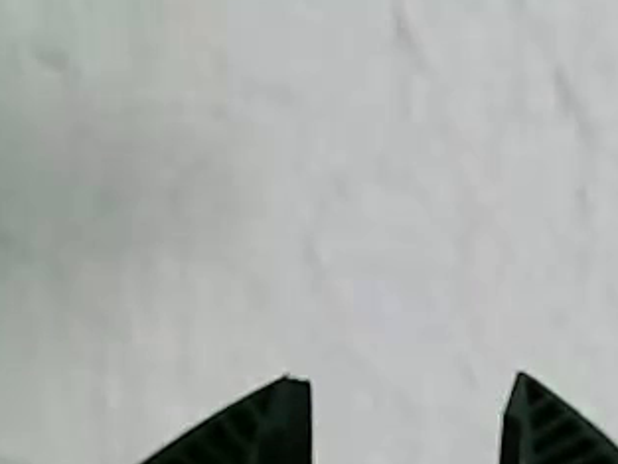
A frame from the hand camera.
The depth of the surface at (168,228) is 0.206 m.
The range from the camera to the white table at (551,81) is 0.193 m.
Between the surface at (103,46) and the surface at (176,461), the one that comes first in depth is the surface at (176,461).
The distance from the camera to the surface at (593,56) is 0.192 m.
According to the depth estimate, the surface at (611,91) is 0.193 m from the camera.
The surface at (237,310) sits 0.205 m from the camera.
